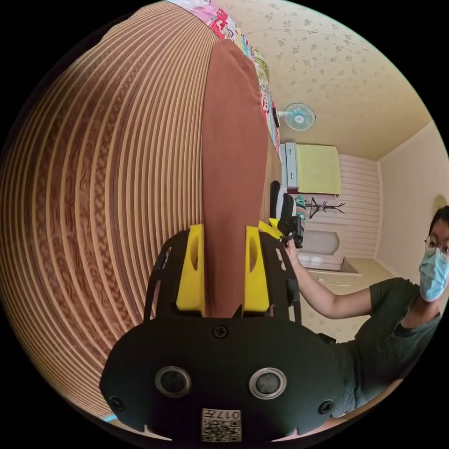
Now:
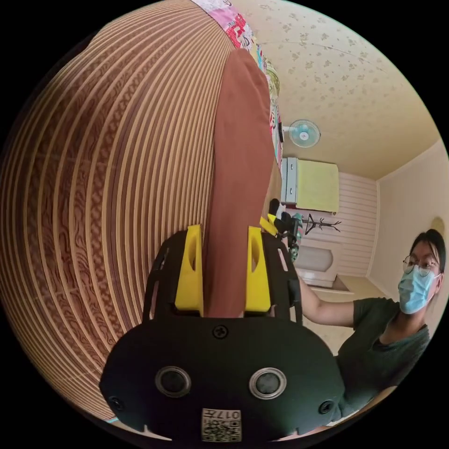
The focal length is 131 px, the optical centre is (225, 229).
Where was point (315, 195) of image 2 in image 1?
[316, 178]
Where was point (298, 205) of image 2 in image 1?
[300, 189]
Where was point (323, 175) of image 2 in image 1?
[323, 158]
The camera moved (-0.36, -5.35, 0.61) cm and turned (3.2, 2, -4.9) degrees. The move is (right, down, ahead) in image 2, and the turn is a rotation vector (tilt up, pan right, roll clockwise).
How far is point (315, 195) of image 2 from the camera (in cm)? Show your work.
Same point in image 1: (316, 178)
Lens distortion: too large to triangulate
Depth by eye ≈ 242.0 cm
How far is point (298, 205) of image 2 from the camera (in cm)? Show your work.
Same point in image 1: (300, 189)
Lens distortion: too large to triangulate
Depth by eye ≈ 257.8 cm
